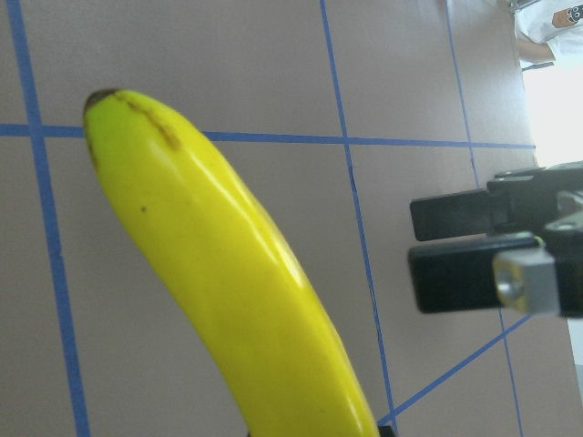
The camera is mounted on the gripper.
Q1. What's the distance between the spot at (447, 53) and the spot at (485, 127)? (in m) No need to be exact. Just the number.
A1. 0.19

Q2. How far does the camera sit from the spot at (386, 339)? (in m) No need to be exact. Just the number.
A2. 0.62

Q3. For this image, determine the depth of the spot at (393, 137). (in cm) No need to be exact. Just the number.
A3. 69

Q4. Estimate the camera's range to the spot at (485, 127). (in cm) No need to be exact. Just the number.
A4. 94

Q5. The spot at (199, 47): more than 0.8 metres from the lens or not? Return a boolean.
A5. false

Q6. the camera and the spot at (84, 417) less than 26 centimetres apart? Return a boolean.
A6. false

